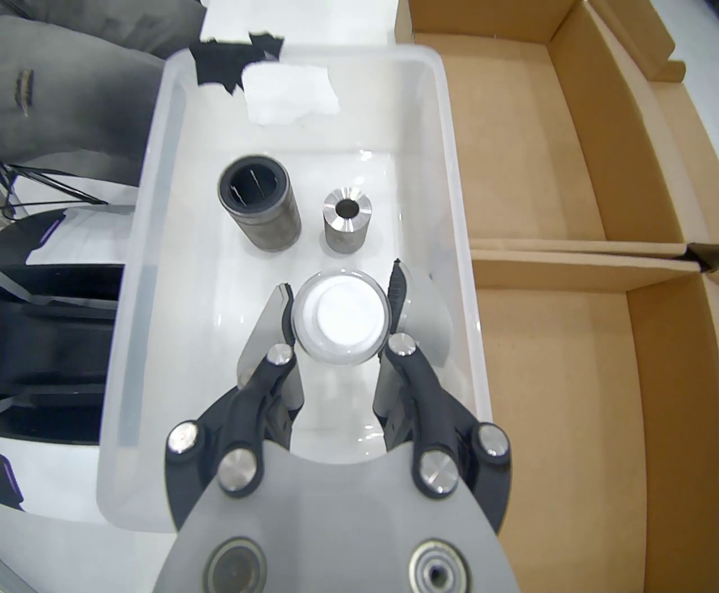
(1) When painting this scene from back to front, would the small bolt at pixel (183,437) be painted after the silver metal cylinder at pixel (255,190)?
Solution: yes
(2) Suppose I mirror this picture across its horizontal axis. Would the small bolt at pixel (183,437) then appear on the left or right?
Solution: left
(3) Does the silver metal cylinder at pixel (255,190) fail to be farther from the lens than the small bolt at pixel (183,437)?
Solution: no
